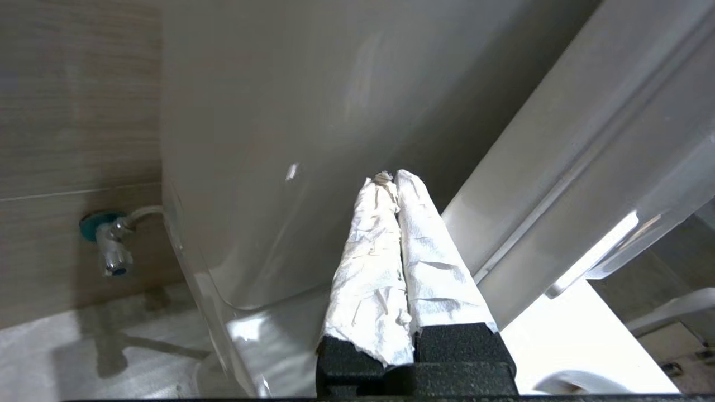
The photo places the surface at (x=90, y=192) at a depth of 0.40 m.
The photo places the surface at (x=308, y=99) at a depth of 0.13 m.
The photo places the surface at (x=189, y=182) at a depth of 0.24 m.
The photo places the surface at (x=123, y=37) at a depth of 0.30 m.
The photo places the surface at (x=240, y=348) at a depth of 0.22 m.
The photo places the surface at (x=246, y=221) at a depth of 0.18 m.
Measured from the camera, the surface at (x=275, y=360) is 0.23 m away.
